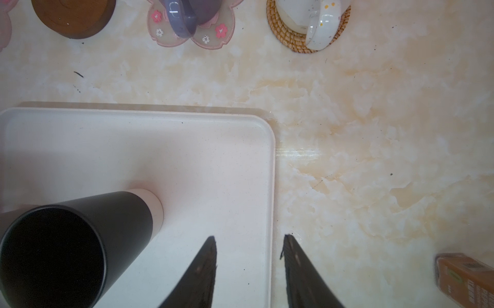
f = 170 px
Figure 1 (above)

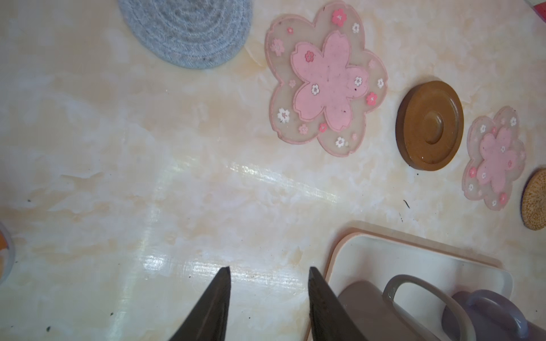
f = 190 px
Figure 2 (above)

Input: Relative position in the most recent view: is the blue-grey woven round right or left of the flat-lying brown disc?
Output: left
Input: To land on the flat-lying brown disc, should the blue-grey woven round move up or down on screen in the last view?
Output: down
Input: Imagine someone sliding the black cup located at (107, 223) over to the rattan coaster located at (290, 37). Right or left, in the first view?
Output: right
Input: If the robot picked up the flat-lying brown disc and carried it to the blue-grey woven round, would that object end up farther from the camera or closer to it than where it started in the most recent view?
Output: closer
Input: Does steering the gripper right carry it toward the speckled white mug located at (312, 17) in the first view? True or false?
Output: true
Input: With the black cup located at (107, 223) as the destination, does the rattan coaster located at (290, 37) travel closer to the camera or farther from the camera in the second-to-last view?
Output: closer
